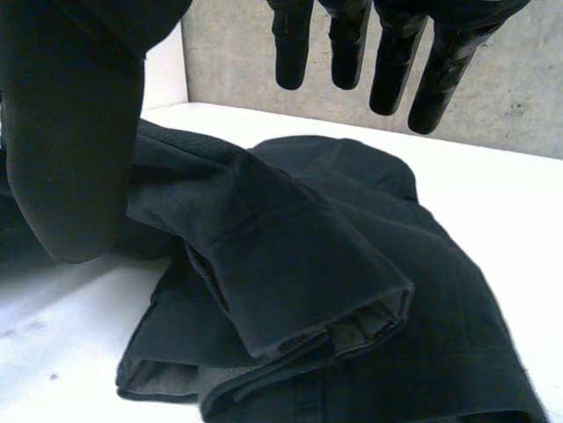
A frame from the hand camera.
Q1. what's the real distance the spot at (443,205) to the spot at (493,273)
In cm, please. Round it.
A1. Best guess: 13cm.

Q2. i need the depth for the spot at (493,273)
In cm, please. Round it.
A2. Estimated at 29cm.

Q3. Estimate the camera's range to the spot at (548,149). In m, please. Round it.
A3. That's 0.58m.

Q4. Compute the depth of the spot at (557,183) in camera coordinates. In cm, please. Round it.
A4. That's 49cm.

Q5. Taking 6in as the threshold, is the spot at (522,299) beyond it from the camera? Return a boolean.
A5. true

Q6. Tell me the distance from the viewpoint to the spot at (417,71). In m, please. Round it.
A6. It's about 0.64m away.

